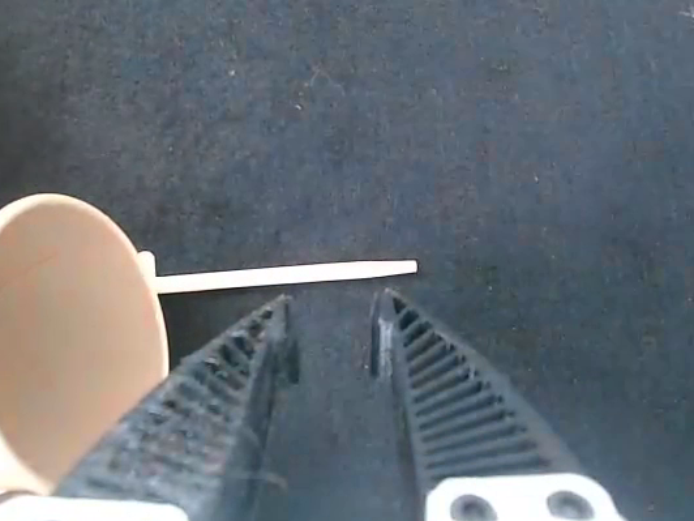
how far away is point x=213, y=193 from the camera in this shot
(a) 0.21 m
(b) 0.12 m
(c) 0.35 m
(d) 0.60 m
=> a
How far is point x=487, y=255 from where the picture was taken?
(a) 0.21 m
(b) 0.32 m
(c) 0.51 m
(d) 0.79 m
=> a
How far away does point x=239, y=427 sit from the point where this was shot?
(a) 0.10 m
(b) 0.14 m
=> a
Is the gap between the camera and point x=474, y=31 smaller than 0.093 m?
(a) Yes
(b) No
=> b
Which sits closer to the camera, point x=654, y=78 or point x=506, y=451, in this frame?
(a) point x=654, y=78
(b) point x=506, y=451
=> b
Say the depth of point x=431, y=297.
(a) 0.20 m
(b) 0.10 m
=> a
